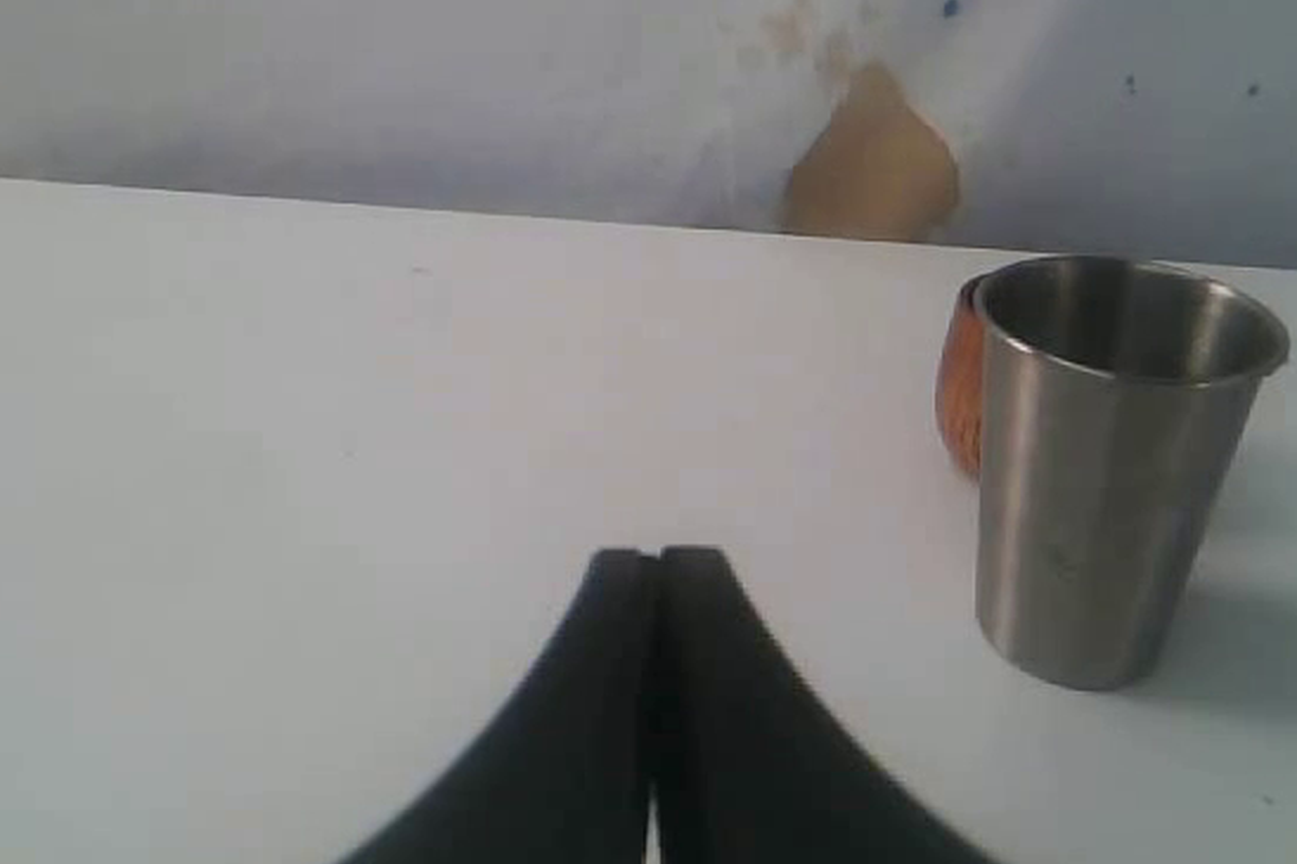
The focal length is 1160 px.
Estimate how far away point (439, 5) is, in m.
0.708
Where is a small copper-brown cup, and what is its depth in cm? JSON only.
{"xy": [962, 391], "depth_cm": 44.3}
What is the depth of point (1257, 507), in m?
0.464
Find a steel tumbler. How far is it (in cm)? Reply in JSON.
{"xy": [1115, 474], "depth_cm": 32.5}
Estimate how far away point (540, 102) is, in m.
0.725
